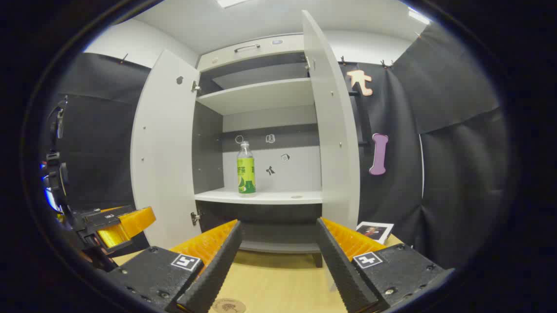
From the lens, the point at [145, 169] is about 32 cm away.
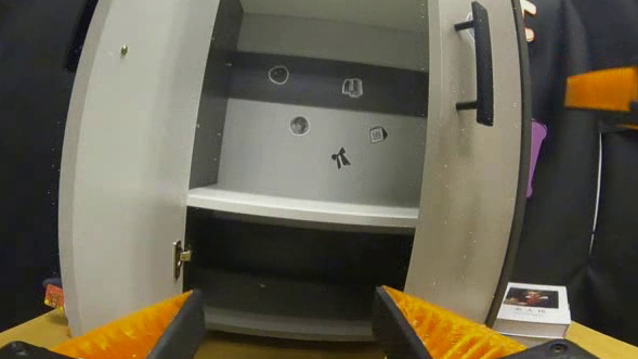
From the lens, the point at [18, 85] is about 57 cm away.
